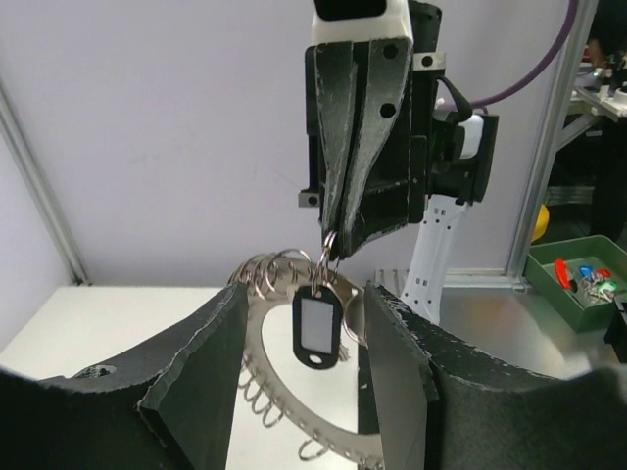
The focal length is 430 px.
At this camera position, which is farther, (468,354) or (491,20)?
(491,20)

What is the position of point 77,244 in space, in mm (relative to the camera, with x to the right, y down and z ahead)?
(-551, 22, 984)

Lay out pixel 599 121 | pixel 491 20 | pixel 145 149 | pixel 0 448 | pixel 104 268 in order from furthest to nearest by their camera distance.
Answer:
1. pixel 599 121
2. pixel 104 268
3. pixel 145 149
4. pixel 491 20
5. pixel 0 448

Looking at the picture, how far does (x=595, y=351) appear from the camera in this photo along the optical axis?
731 mm

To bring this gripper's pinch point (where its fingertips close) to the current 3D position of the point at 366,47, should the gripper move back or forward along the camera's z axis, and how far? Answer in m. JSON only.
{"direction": "forward", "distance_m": 0.071}

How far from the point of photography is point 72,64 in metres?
0.76

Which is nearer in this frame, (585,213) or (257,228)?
(257,228)

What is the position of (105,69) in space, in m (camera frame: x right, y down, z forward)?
(-0.376, -0.299, 0.761)

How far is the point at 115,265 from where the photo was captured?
1007mm

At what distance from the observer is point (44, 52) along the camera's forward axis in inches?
29.66

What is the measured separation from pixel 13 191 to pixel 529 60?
0.98 m

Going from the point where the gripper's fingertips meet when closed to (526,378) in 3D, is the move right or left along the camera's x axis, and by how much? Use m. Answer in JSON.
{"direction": "right", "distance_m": 0.034}

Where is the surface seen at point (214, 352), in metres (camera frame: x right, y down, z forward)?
(-0.023, 0.027, 0.096)

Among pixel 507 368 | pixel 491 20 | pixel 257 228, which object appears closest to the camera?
pixel 507 368

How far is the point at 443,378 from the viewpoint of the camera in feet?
0.23

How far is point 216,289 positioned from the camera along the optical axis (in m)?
0.94

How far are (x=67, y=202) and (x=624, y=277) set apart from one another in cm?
118.7

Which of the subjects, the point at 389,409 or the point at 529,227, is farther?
the point at 529,227

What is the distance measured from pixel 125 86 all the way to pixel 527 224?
0.81m

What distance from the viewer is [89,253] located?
995mm

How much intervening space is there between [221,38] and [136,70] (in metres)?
0.17

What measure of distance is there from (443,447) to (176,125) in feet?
2.72

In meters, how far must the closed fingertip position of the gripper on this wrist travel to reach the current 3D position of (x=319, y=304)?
0.02

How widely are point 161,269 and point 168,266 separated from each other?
0.078ft

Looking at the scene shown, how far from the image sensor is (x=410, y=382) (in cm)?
8.2

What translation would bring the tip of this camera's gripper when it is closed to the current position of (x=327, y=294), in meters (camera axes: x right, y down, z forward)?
(0.008, 0.003, 0.018)

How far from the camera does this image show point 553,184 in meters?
2.46
